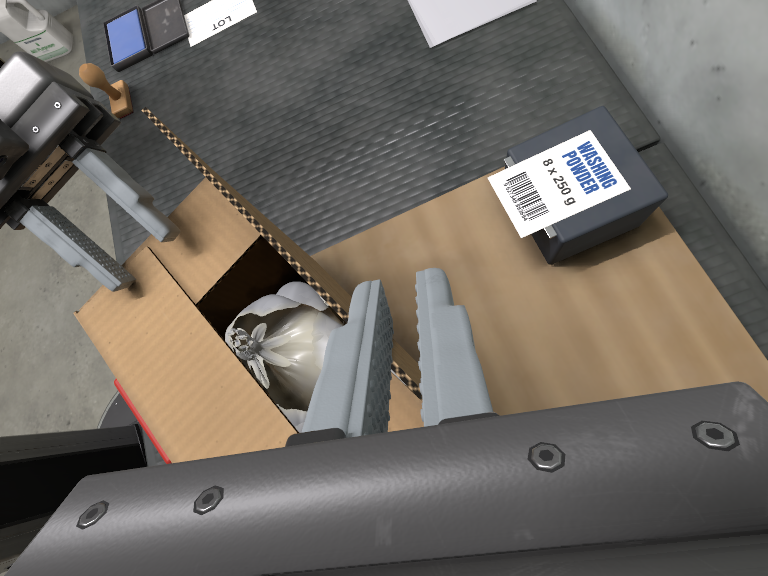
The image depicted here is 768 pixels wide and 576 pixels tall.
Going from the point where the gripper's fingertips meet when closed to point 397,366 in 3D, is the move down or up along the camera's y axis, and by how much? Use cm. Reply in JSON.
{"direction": "down", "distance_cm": 3.0}

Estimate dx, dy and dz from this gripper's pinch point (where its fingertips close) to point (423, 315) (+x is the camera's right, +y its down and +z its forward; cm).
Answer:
(0.4, 0.4, -3.3)

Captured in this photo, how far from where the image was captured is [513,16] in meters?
0.58

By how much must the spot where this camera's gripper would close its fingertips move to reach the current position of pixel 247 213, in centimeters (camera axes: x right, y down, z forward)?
(-7.9, -4.3, 6.0)

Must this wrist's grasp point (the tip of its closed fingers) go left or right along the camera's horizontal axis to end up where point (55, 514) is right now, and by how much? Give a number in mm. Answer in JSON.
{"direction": "left", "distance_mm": 62}

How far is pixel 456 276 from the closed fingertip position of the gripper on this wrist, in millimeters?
343

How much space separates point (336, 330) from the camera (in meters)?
0.12

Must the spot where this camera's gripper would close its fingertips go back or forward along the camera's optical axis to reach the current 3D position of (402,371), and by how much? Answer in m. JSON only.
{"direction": "forward", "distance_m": 0.024}

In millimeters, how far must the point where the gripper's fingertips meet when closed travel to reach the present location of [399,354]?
146

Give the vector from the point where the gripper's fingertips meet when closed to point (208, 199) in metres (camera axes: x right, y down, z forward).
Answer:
(-0.143, -0.072, 0.162)

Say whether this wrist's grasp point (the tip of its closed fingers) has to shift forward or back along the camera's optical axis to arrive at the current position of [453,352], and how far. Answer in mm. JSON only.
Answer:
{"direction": "back", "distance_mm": 53}

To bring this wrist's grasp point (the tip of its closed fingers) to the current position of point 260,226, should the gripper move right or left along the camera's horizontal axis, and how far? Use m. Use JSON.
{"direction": "left", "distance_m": 0.071}

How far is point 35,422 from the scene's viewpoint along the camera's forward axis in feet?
4.63

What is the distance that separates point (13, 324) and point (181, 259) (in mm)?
1763

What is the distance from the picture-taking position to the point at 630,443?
0.176ft

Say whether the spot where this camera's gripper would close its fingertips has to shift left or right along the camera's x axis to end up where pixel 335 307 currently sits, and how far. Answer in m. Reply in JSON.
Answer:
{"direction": "left", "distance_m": 0.030}

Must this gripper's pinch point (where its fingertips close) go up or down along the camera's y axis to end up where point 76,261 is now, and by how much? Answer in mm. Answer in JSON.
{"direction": "up", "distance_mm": 22}

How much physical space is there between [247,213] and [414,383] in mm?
123

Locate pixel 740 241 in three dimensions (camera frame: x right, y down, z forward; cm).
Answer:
(39.6, -5.2, 45.2)
